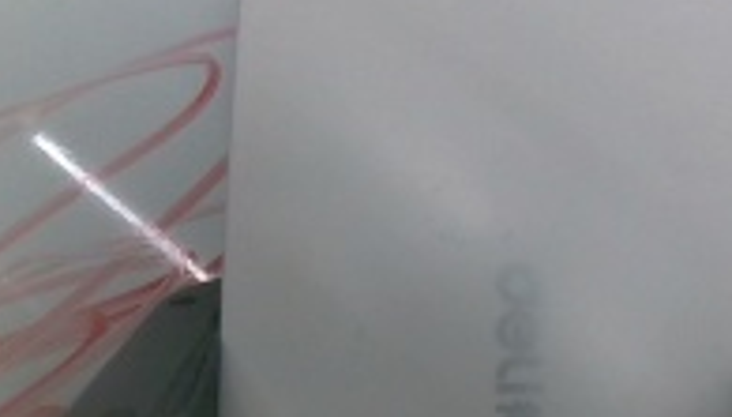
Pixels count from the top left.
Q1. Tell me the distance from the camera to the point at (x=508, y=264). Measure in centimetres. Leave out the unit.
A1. 8.2

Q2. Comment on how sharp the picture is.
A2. Blurry and low in detail.

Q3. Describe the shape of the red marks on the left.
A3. They are loose, curving loops and slanted strokes.

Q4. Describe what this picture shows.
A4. A close-up of a large pale grey surface with blurry dark lettering, next to a lighter surface marked with red scribbles, a bright streak and a dark object at the lower left.

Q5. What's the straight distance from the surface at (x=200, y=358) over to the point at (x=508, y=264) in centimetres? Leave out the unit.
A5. 3.2

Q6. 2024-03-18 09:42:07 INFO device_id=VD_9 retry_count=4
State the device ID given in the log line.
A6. VD_9

